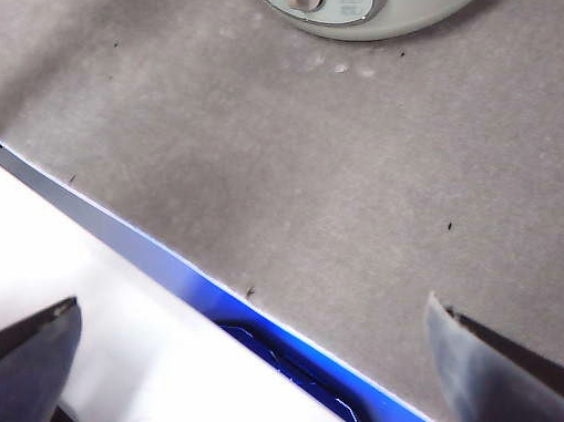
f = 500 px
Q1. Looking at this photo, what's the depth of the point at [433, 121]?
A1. It's roughly 41 cm from the lens.

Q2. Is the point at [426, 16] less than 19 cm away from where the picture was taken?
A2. No

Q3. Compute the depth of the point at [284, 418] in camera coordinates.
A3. That's 35 cm.

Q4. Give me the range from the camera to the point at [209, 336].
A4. Estimated at 38 cm.

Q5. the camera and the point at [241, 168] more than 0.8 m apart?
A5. No

